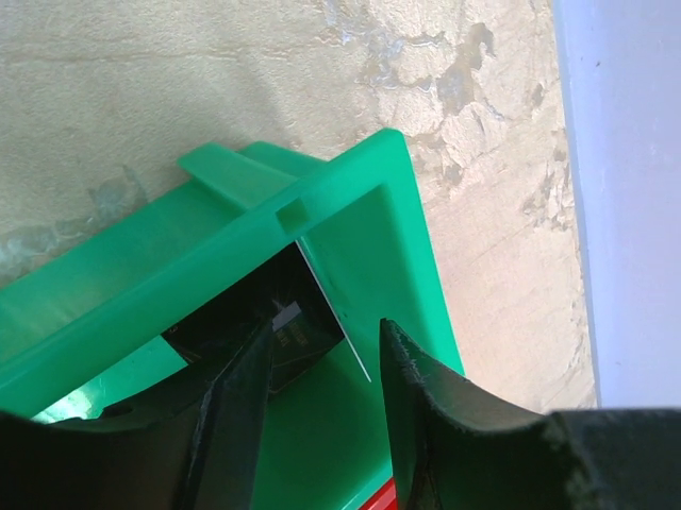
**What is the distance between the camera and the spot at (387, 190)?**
10.4cm.

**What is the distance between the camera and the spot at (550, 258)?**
33.3cm.

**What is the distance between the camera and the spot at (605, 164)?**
32.4cm.

